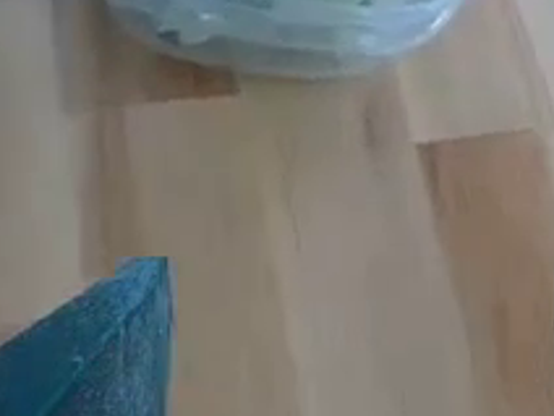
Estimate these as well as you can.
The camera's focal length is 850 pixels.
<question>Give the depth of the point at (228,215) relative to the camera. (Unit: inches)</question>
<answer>8.1 in</answer>
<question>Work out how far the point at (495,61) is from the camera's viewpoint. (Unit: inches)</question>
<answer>9.3 in</answer>
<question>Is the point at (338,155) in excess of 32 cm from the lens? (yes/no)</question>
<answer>no</answer>
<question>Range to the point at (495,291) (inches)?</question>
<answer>8.4 in</answer>
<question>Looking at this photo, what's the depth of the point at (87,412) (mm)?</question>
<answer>76 mm</answer>
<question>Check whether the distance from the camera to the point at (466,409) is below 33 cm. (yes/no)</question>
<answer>yes</answer>
